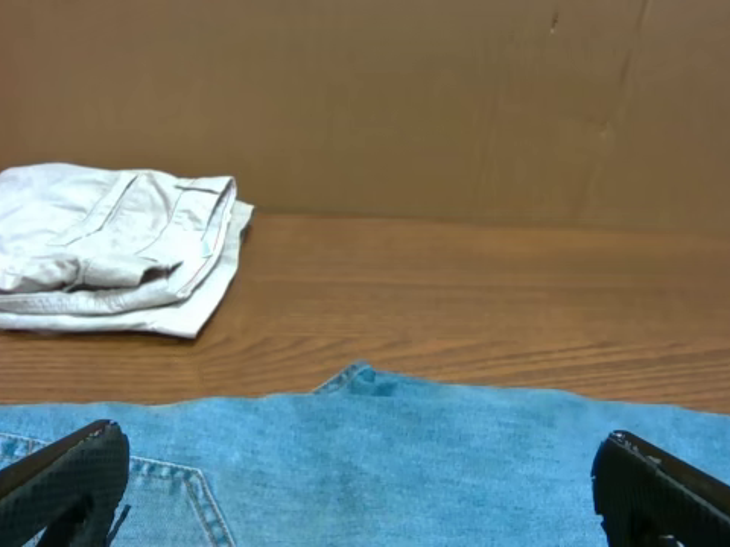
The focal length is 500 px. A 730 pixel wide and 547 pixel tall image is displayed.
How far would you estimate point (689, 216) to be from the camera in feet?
2.199

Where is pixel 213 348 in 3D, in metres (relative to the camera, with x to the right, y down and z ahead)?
(-0.117, 0.058, 0.380)

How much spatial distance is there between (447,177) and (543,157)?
12.1 cm

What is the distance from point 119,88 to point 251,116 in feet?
0.476

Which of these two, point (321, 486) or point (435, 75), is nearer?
point (321, 486)

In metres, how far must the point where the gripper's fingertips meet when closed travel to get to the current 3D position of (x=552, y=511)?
0.236

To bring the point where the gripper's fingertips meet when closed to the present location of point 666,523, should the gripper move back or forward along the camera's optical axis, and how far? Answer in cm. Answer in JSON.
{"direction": "back", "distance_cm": 2.1}

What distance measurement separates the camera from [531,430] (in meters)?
0.329

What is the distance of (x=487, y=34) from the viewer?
535 mm

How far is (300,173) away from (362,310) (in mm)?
236

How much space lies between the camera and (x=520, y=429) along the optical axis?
32.9 centimetres

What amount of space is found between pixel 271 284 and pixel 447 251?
0.689ft

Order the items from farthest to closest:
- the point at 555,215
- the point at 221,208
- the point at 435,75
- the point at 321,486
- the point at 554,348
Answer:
the point at 555,215
the point at 435,75
the point at 221,208
the point at 554,348
the point at 321,486

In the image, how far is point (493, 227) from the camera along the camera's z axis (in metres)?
0.638

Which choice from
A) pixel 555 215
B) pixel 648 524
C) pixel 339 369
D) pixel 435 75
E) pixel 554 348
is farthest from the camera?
pixel 555 215

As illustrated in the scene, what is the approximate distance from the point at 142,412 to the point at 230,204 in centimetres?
26.6

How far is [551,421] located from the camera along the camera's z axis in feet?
1.106

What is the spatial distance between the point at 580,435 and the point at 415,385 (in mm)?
115

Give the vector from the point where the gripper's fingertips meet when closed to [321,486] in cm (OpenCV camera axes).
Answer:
(-2.4, 8.8, 18.5)

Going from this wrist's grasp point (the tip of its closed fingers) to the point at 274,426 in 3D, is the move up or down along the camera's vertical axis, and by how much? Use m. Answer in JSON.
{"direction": "down", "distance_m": 0.063}

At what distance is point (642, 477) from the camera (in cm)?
8.0

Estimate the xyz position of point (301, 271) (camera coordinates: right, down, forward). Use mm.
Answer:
(-63, -2, 495)

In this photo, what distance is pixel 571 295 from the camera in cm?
50.3

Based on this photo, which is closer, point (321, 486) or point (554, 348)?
point (321, 486)

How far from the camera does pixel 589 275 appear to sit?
1.781 feet

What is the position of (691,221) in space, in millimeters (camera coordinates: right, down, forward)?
(448, -72, 673)

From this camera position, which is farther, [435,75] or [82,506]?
[435,75]
